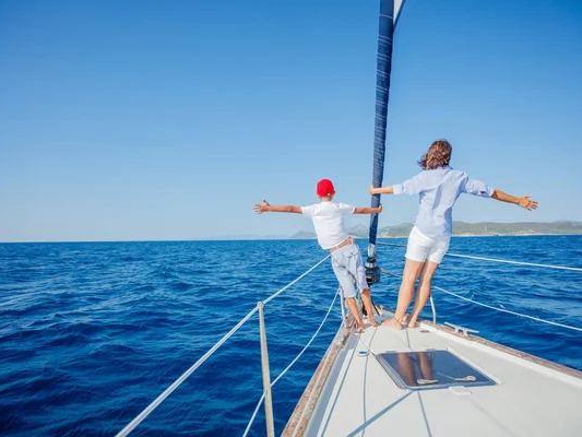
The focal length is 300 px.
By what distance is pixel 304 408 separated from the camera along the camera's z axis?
2.06 metres

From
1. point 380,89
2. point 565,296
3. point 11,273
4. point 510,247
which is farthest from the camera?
point 510,247

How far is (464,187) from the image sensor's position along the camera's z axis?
292cm

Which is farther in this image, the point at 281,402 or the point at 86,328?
the point at 86,328

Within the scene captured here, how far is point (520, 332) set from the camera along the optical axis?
5992 mm

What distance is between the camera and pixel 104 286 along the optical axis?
42.9 feet

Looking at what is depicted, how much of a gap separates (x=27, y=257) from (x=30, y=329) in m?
35.4

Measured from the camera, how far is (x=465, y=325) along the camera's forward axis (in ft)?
21.5

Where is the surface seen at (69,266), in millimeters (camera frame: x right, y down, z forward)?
(-15963, 3438, 22277)

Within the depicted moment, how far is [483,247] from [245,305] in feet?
116

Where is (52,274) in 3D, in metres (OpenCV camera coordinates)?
(-13.28, 3.15, 17.28)

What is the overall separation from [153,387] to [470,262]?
19500 mm

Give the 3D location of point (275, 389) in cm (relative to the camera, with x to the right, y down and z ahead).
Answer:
(-22, 249, 439)

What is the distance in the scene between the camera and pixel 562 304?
26.4 ft

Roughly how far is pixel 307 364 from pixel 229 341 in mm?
1804

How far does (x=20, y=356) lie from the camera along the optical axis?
569cm

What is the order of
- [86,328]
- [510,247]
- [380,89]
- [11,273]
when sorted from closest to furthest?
[380,89]
[86,328]
[11,273]
[510,247]

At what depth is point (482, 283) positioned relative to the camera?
11.2m

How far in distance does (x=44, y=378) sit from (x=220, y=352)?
2.64 m

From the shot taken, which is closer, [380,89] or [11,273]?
[380,89]

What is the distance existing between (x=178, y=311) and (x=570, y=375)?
834 cm

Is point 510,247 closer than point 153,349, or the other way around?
point 153,349

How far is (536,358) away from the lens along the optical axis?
259 cm
